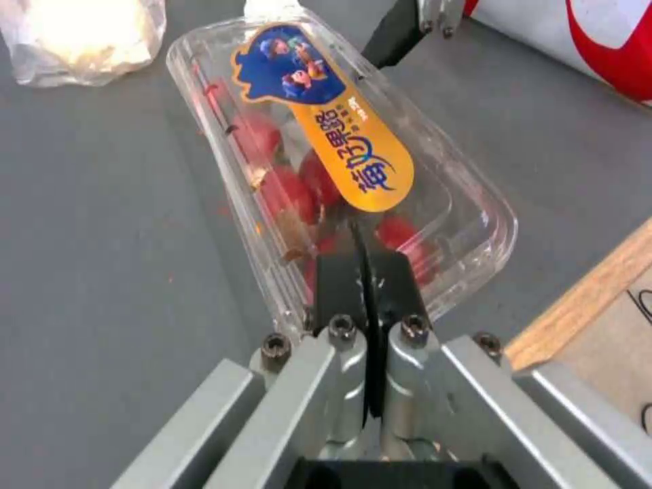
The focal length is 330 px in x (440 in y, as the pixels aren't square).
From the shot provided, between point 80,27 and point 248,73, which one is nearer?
point 248,73

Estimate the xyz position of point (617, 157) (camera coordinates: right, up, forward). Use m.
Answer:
(0.210, 0.049, 0.236)

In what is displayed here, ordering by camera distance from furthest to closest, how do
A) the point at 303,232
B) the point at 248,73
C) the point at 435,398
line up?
the point at 248,73
the point at 303,232
the point at 435,398

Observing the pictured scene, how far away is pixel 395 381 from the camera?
3.75 inches

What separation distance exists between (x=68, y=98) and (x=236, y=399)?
0.24 metres

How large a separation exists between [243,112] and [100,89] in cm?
14.9

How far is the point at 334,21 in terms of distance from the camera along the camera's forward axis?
34.0 cm

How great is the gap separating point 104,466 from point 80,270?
0.244 feet

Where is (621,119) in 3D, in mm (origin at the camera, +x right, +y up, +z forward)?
(241, 79, 267)

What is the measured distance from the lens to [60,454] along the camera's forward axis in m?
0.11

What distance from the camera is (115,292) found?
147 millimetres

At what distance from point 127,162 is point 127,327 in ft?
0.30

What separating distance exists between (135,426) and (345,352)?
83 mm

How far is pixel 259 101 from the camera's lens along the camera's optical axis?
0.16m

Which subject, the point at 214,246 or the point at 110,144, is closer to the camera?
the point at 214,246

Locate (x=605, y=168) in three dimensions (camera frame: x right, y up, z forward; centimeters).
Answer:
(19.4, 4.2, 22.7)

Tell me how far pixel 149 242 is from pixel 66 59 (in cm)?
14.5

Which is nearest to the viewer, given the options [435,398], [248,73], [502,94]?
[435,398]

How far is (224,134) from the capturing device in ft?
0.52

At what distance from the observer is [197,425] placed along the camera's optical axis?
0.07 m

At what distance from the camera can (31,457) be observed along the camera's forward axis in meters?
0.11

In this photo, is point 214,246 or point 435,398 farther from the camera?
point 214,246

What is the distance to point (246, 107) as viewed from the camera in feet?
0.53
